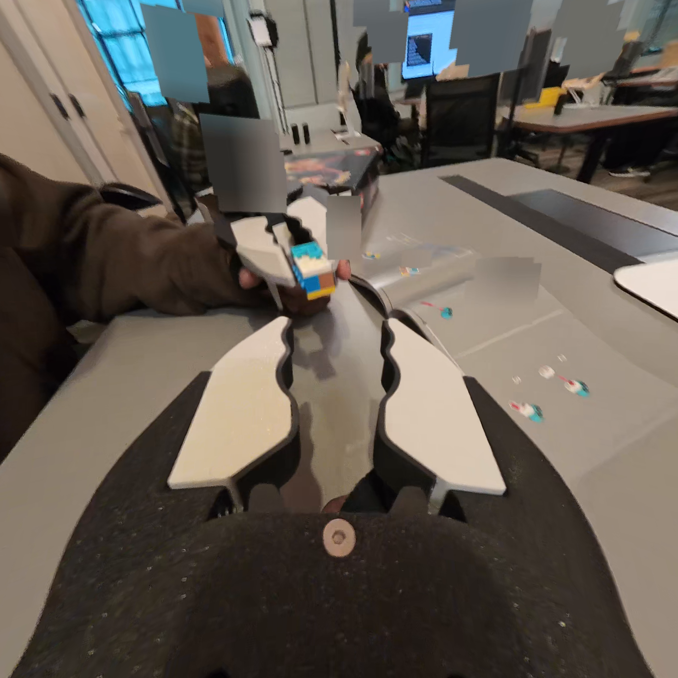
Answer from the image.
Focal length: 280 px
**Question:** Quick one: point column 481, row 601 nearer the lens than point column 53, row 273? Answer yes or no.
**Answer:** yes

**Question:** need distance point column 519, row 208 to point column 319, row 234
**Answer:** 44.8 centimeters

**Question:** What is the distance between point column 481, row 601 and point column 53, row 273, measured point to point?
**Answer:** 44.7 centimeters

**Question:** How far from the camera would you say point column 519, row 208 is?
**Answer:** 46.7 centimeters

**Question:** which one is more distant point column 414, row 139 or point column 53, row 445
**Answer:** point column 414, row 139

**Question:** Tell me the distance between the camera and point column 319, row 234.
**Answer:** 17.9 centimeters

**Question:** Distance between point column 348, row 334 and point column 53, row 445 please
**Answer:** 25.3 centimeters

**Question:** Checking: how far is point column 348, row 334 from my camera right now?
**Answer:** 27.9 centimeters

